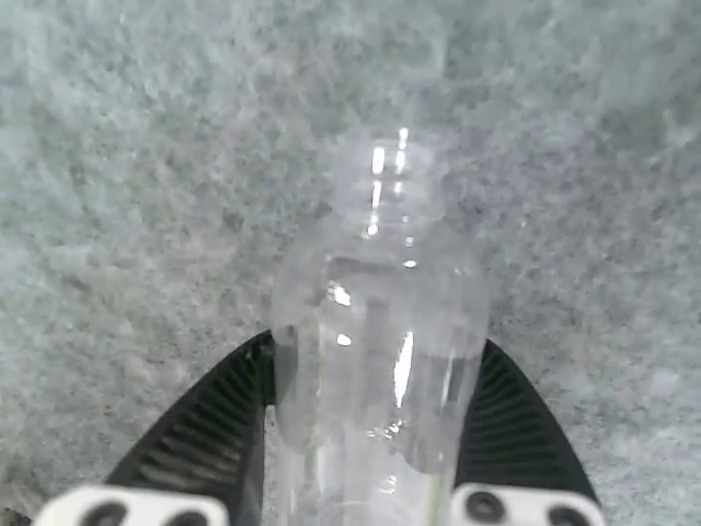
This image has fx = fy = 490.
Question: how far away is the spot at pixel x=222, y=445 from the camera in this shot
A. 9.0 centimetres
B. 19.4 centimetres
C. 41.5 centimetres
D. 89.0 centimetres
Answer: A. 9.0 centimetres

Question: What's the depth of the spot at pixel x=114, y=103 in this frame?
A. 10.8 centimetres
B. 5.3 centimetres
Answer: A. 10.8 centimetres

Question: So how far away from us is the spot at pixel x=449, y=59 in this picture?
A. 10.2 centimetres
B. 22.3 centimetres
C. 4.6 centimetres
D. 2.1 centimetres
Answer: A. 10.2 centimetres

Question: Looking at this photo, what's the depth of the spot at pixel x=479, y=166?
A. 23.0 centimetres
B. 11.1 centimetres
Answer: B. 11.1 centimetres

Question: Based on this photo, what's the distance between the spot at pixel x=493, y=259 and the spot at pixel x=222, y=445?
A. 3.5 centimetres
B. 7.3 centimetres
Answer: B. 7.3 centimetres

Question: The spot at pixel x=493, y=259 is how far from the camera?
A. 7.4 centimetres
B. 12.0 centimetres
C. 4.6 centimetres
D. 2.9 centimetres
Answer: B. 12.0 centimetres

